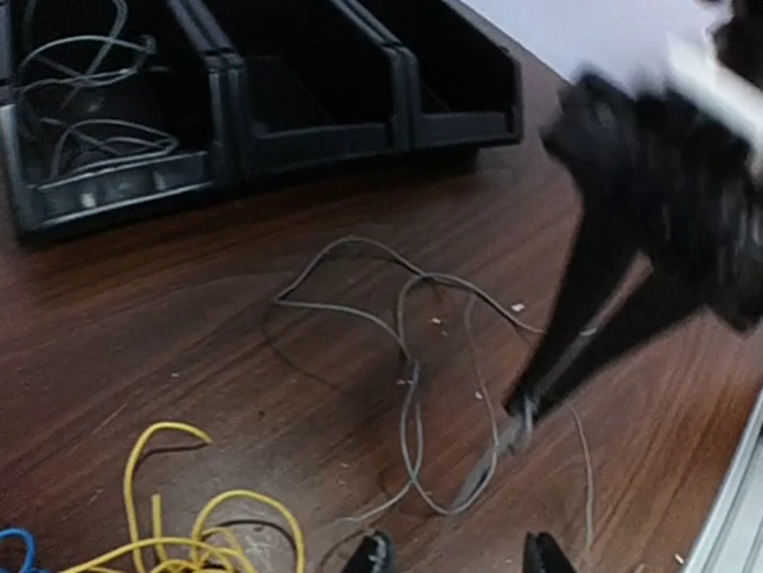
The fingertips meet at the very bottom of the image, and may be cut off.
distance from camera to the black bin at pixel (108,93)? (Unit: centimetres) Round it.
31
what sideways move puts the gripper in line with the black bin at pixel (108,93)? (Unit: centimetres) Round it.
left 24
